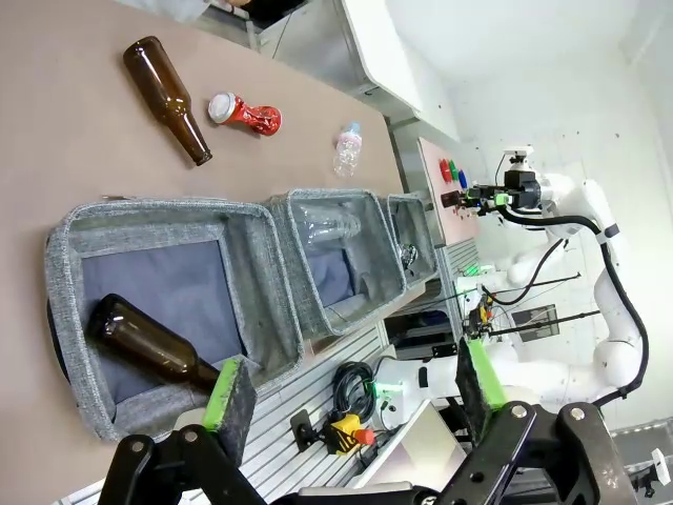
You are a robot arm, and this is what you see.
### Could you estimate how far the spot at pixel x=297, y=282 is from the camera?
0.527 m.

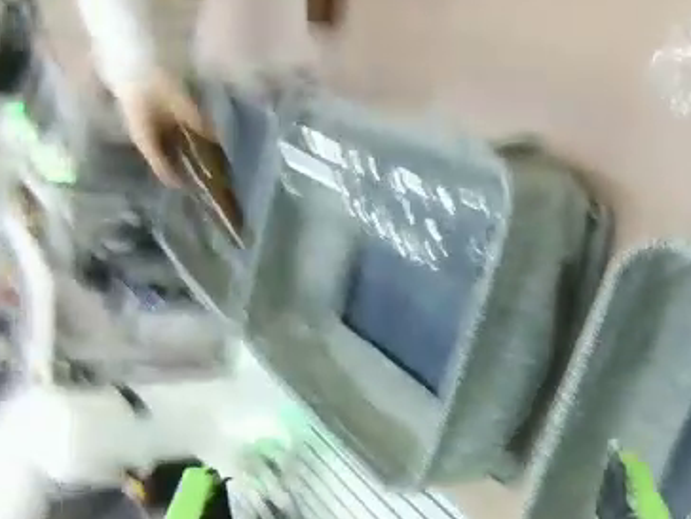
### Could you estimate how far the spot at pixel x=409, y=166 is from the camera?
0.483 m.

